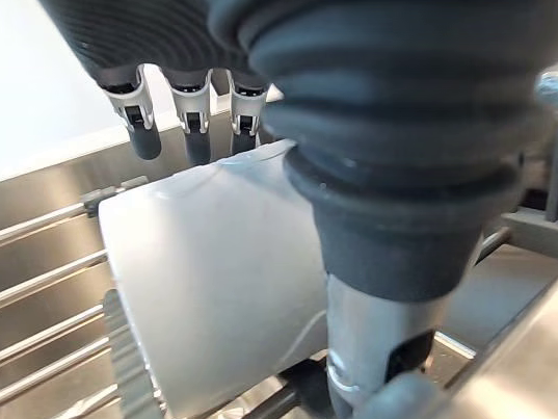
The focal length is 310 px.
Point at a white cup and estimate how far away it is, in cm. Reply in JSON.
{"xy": [213, 283], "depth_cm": 8.3}
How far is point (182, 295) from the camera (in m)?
0.080
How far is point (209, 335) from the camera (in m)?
0.081
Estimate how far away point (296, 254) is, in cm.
8.7
